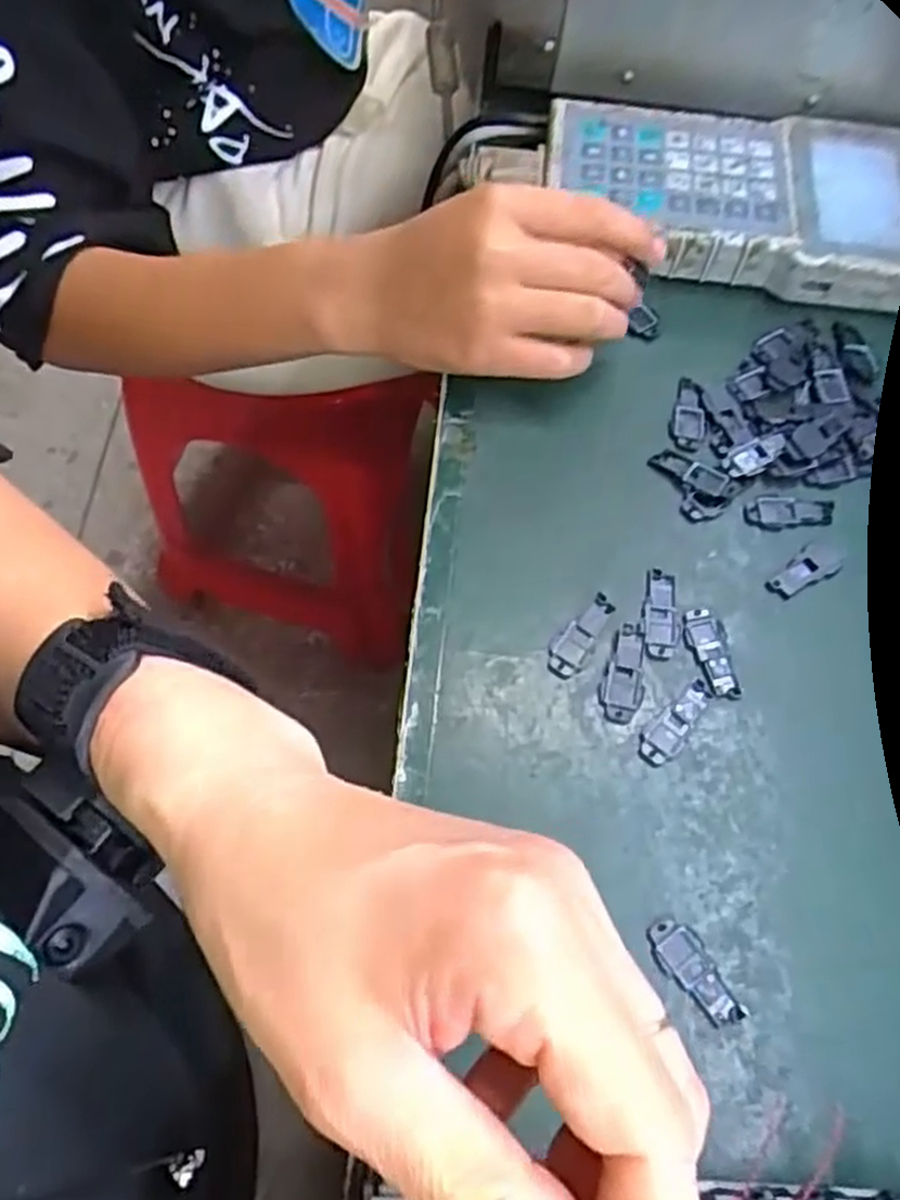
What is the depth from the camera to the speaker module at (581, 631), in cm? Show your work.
Opposite edges: (606, 596), (552, 674)
True size across the line of sight ≈ 3.9 cm
Size in pixels = √((606 − 552)² + (674 − 596)²) = 95 px
Focal length ≈ 870 px
Distance = focal length × true size / size in pixels = 870 × 3.9 / 95 = 35.7 cm
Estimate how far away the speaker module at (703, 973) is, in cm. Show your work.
Opposite edges: (658, 921), (727, 1025)
True size across the line of sight ≈ 4.4 cm
Size in pixels = √((727 − 658)² + (1025 − 921)²) = 125 px
Distance = focal length × true size / size in pixels = 870 × 4.4 / 125 = 30.6 cm
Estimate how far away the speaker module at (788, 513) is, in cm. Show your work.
Opposite edges: (743, 513), (833, 513)
True size across the line of sight ≈ 4.1 cm
Size in pixels = 833 − 743 = 90 px
Distance = focal length × true size / size in pixels = 870 × 4.1 / 90 = 39.6 cm
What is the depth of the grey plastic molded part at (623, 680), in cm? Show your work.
Opposite edges: (623, 624), (623, 725)
True size across the line of sight ≈ 4.1 cm
Size in pixels = 725 − 624 = 101 px
Distance = focal length × true size / size in pixels = 870 × 4.1 / 101 = 35.3 cm
